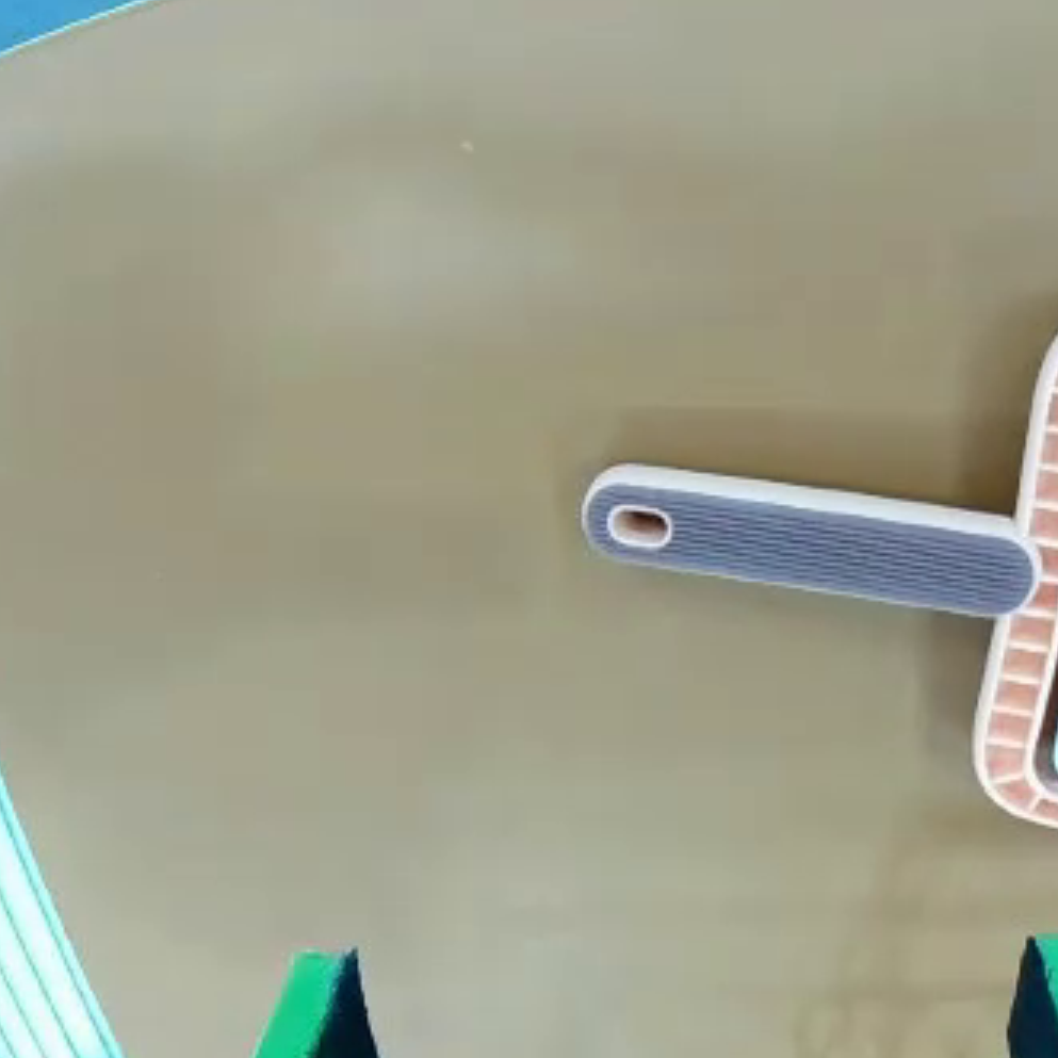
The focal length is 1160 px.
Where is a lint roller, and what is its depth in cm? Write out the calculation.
Position in the image: (660, 519)
Endpoints: (583, 504), (1035, 573)
Apparent span = √((1035 − 583)² + (573 − 504)²) = 457 px
True span ≈ 11.5 cm
Distance = focal length × true span ÷ apparent span = 1160 × 11.5 ÷ 457 = 29.2 cm
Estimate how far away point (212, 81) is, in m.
0.272
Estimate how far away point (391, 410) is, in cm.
30.5
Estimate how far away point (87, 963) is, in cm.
42.3
